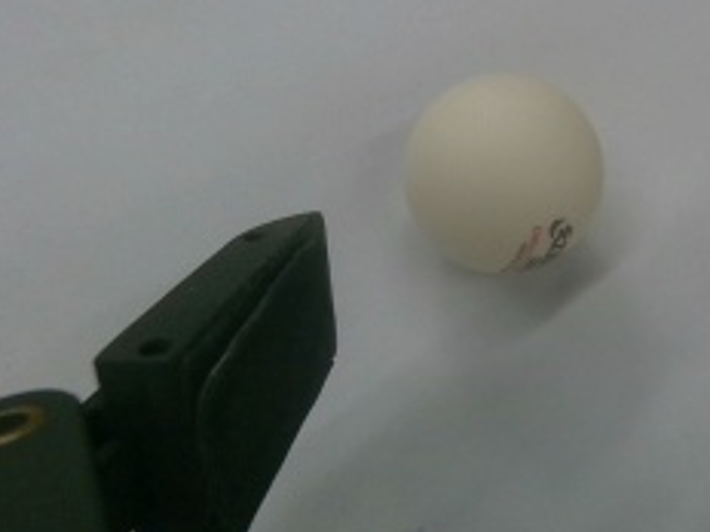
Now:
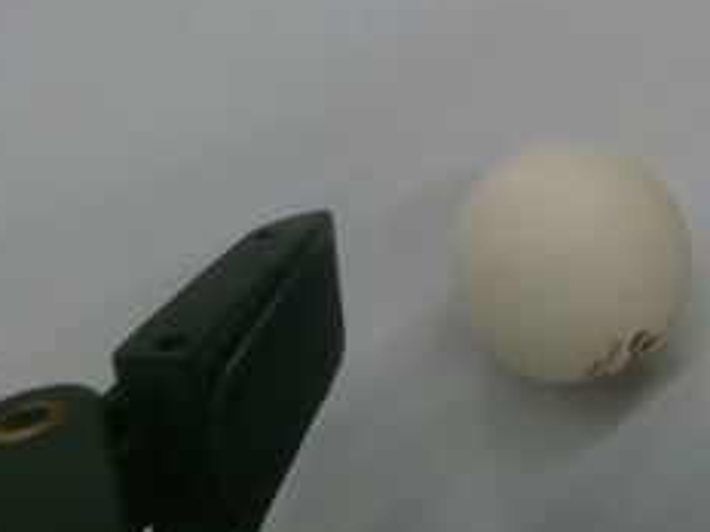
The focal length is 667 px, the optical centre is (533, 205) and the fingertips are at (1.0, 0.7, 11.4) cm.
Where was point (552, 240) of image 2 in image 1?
[484, 147]
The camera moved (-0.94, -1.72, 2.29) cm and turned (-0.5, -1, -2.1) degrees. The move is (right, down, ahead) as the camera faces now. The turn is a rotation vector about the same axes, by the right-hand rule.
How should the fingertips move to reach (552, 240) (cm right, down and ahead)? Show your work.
Same point in image 1: (484, 147)
Lens distortion: small
Corrected for the turn = (484, 147) rotated by (0.5, 1, 2.1) degrees = (498, 140)
Shift in y = 140 - 240 = -100 px
Pixels from centre = 140 - 205 = -65 px
Depth = (focal length * move down - pixels from centre * move ahead) / shift = (667 * (-1.72) - (-65) * 2.29) / (-100) = (-1147.24 - (-148.85)) / (-100) = -998.39 / (-100) = 10.0 cm
Right of the camera = (x - centre x) * depth / focal length = (552 - 533) * 10.0 / 667 = 0.3 cm
Down from the camera = (y - centre y) * depth / focal length = (240 - 205) * 10.0 / 667 = 0.5 cm
Offset = (right, down, depth) - fingertips = (0.3, 0.5, 10.0) - (1.0, 0.7, 11.4) = (-0.7, -0.2, -1.4) cm
Is that point where the fingertips would close? yes
